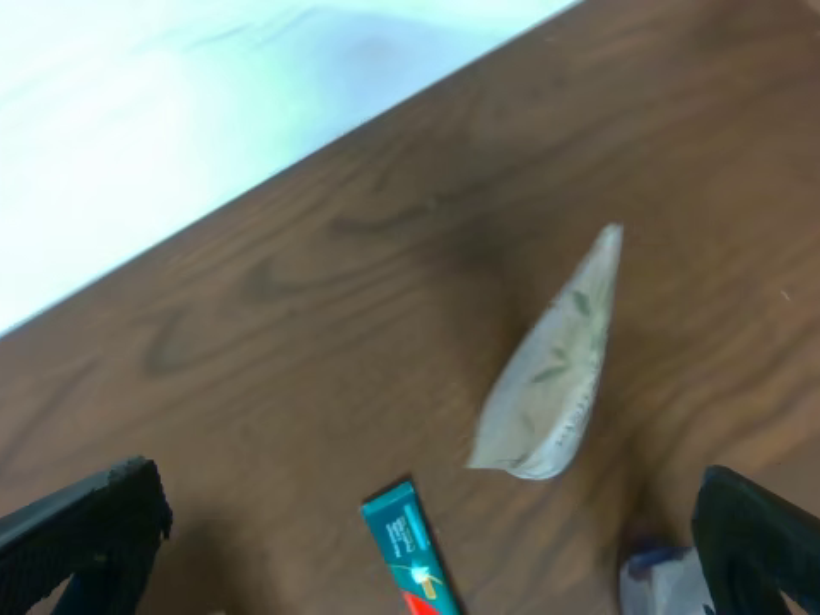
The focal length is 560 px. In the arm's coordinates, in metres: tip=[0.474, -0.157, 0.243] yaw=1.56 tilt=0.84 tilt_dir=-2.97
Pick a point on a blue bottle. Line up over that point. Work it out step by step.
Blue bottle: at (663, 586)
Where the gripper would land: (504, 528)
Error right in the image ≈ 0.066 m
Error up in the image ≈ -0.022 m
Image right, in the arm's axes = (cos(yaw), sin(yaw)) = (cos(1.56), sin(1.56)) = (0.011, 1.000)
Image up, in the arm's axes = (-sin(yaw), cos(yaw)) = (-1.000, 0.011)
Move = error right · image right + error up · image up = 0.066 · (0.011, 1.000) + (-0.022) · (-1.000, 0.011) = (0.023, 0.066) m
Target = tip + move = (0.474, -0.157) + (0.023, 0.066) = (0.497, -0.091) m
Distance to move = √(0.023² + 0.066²) = 0.070 m
Lined up already (within 0.02 m)? 0.070 ≥ 0.02, so no
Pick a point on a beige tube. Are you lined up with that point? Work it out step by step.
Beige tube: at (557, 376)
Where the gripper would land: (504, 528)
Error right in the image ≈ 0.029 m
Error up in the image ≈ 0.040 m
Image right, in the arm's axes = (cos(yaw), sin(yaw)) = (cos(1.56), sin(1.56)) = (0.011, 1.000)
Image up, in the arm's axes = (-sin(yaw), cos(yaw)) = (-1.000, 0.011)
Move = error right · image right + error up · image up = 0.029 · (0.011, 1.000) + 0.040 · (-1.000, 0.011) = (-0.040, 0.029) m
Target = tip + move = (0.474, -0.157) + (-0.040, 0.029) = (0.434, -0.128) m
Distance to move = √((-0.040)² + 0.029²) = 0.049 m
Lined up (within 0.02 m)? 0.049 ≥ 0.02, so no
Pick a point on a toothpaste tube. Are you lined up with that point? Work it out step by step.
Toothpaste tube: at (412, 550)
Where the gripper would land: (504, 528)
Error right in the image ≈ -0.051 m
Error up in the image ≈ -0.013 m
Image right, in the arm's axes = (cos(yaw), sin(yaw)) = (cos(1.56), sin(1.56)) = (0.011, 1.000)
Image up, in the arm's axes = (-sin(yaw), cos(yaw)) = (-1.000, 0.011)
Move = error right · image right + error up · image up = -0.051 · (0.011, 1.000) + (-0.013) · (-1.000, 0.011) = (0.012, -0.051) m
Target = tip + move = (0.474, -0.157) + (0.012, -0.051) = (0.486, -0.208) m
Distance to move = √(0.012² + (-0.051)²) = 0.052 m
Lined up (within 0.02 m)? 0.052 ≥ 0.02, so no
